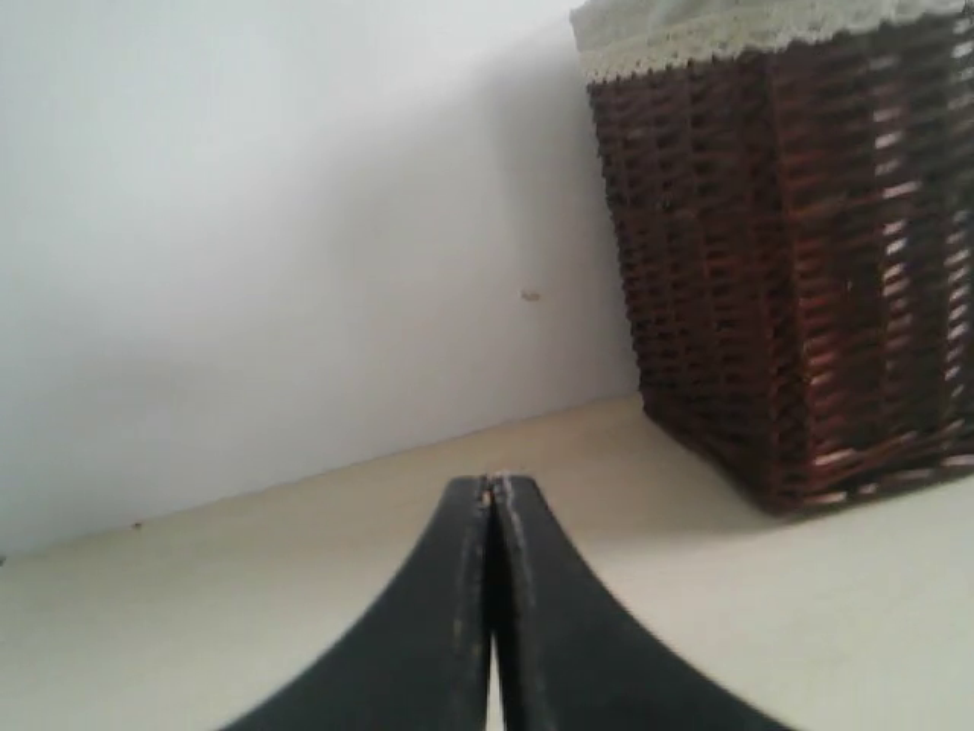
sideways offset of the basket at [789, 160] from fingertips	167 mm to the right
jaw tips to the basket forward along the gripper's axis	325 mm
